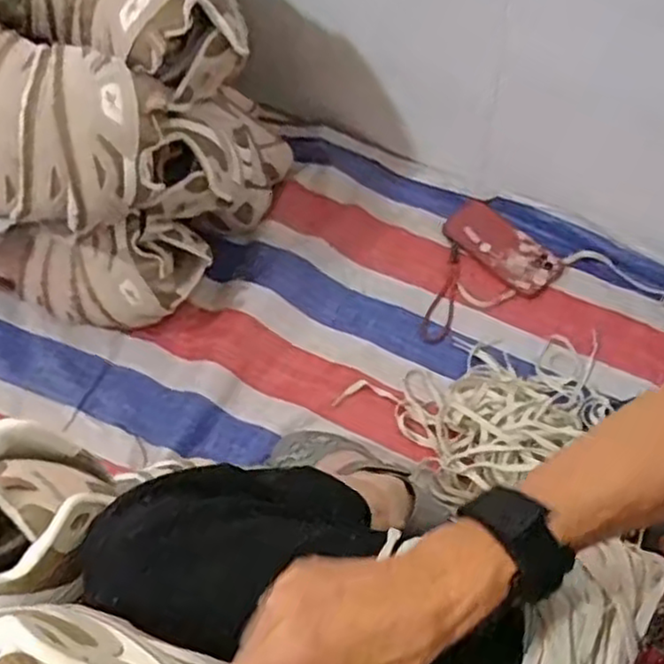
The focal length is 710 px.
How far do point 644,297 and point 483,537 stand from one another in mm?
680

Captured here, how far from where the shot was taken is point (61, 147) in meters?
0.700

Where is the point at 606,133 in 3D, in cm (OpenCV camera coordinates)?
(34.3, -24.3, 89.6)

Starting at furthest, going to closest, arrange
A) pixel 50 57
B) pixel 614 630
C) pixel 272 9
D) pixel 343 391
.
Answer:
pixel 272 9 → pixel 343 391 → pixel 50 57 → pixel 614 630

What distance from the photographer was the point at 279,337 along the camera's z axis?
88.6 cm

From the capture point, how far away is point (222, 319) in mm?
895

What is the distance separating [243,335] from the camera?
87.6 centimetres

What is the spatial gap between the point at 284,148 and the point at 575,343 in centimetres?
45.9

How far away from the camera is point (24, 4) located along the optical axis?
2.709ft

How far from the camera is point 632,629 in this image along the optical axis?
353mm

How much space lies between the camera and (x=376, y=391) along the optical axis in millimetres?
851

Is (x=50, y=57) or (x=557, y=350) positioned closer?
(x=50, y=57)

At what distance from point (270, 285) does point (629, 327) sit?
0.451 metres

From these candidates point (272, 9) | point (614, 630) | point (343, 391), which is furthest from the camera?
point (272, 9)

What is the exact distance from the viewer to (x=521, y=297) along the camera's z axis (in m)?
0.904

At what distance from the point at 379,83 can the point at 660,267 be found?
0.429m

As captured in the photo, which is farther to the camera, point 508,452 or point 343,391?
point 343,391

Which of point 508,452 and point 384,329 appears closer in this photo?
point 508,452

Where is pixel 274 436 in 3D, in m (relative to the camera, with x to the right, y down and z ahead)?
(-0.065, 0.124, 0.826)

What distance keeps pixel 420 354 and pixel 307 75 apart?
1.303ft

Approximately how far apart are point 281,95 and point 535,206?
376mm

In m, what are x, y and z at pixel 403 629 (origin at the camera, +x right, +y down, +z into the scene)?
(0.031, 0.128, 0.289)

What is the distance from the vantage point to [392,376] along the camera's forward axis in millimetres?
869
